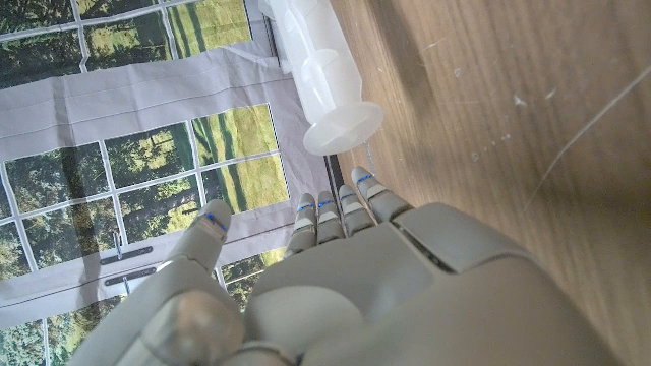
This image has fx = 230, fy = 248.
Can you tell me which is farther away, the spot at (400, 44) or the spot at (333, 181)? Answer: the spot at (333, 181)
Order the spot at (148, 70) and the spot at (552, 69) by distance to the camera: which is closest? Answer: the spot at (552, 69)
Based on this photo, what's the distance between the spot at (333, 181) and the spot at (215, 72)? Round it. Answer: 38 centimeters
So how far away from us is the spot at (215, 72) in this picture? Round it. Answer: 56 centimeters
Distance of the spot at (400, 44) relative to the spot at (148, 70)? Round it. Answer: 62 centimeters
If I'm looking through this camera, how far away is the spot at (81, 92)? Round it. Answer: 52 centimeters
